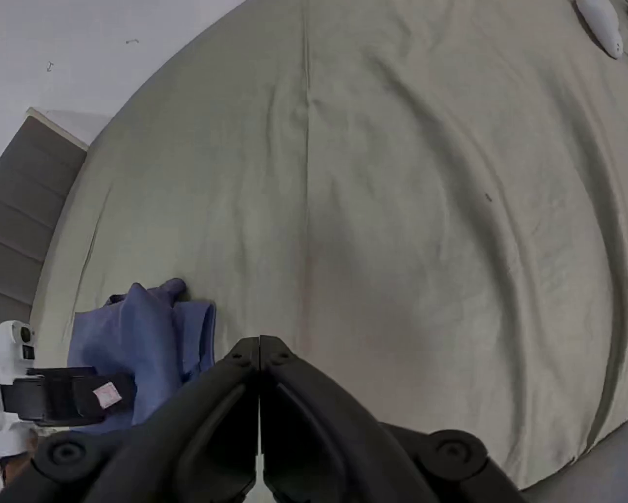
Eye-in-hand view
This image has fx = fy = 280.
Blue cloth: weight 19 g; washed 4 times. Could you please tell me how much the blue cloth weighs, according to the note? 19 g
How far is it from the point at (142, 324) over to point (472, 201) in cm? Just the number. 27.4
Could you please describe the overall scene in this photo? The view looks down on a wide, wrinkled, pale greenish-beige sheet, which appears curved because of the wide-angle lens. A black gripper reaches in from the bottom edge, and a bunched blue cloth lies at the lower left beside a white and black device. A grey padded panel is visible at the left edge, and part of a white object shows in the top right corner.
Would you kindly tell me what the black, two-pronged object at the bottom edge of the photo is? A gripper
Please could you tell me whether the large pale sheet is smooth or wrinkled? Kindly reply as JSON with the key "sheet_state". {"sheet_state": "wrinkled"}
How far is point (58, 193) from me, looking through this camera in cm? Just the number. 76.8
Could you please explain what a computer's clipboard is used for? A clipboard temporarily holds copied or cut data so that it can be pasted somewhere else.
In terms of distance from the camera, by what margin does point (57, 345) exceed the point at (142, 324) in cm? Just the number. 17.0
